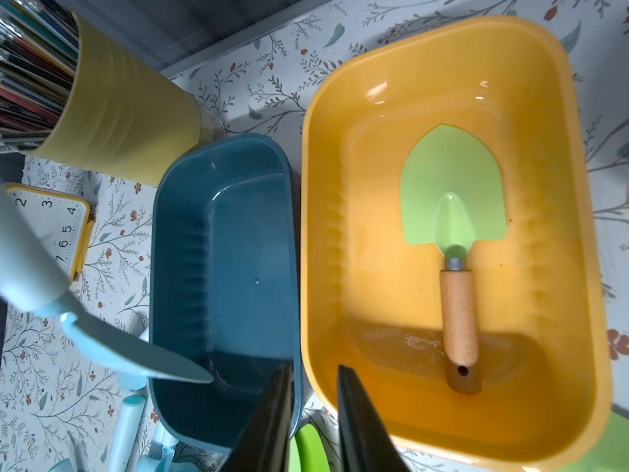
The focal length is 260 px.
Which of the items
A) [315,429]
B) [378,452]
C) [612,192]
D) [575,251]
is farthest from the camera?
[315,429]

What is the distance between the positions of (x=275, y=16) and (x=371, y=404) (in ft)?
1.307

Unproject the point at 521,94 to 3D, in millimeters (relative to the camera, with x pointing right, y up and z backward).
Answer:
(149, 94, -186)

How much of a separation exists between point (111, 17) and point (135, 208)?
0.257 meters

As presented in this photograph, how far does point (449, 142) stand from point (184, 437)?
1.050 feet

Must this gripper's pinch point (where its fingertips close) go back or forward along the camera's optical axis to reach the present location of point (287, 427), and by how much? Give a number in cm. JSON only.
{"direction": "back", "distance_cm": 2.6}

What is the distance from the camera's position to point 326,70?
0.936ft

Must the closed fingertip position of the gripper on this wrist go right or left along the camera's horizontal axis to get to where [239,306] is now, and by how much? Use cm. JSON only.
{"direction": "left", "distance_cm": 8.4}

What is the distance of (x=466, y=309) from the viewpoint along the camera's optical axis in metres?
0.186

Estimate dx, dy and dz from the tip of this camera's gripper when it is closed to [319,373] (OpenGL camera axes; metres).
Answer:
(0.001, -0.041, -0.091)

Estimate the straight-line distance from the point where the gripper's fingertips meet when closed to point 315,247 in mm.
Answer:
118

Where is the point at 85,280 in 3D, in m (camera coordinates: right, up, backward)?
(-0.366, -0.066, -0.429)

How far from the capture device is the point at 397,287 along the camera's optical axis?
0.228 m

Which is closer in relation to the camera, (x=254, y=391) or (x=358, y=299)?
(x=358, y=299)

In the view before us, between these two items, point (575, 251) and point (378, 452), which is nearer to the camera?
point (378, 452)

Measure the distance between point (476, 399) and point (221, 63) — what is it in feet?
1.427

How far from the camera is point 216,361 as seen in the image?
0.980 feet

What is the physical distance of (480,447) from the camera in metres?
0.150

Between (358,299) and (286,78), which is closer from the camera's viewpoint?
(358,299)

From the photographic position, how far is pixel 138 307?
0.367 metres

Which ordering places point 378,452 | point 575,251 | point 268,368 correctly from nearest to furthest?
point 378,452
point 575,251
point 268,368

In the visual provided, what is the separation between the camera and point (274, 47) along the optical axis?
1.045 ft

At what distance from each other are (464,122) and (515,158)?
4.7cm

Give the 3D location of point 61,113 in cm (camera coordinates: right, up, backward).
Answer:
(-20.8, 9.4, -21.8)

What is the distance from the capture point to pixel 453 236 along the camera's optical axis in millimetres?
197

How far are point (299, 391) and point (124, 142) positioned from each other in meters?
0.240

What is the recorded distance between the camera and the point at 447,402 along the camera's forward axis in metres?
0.188
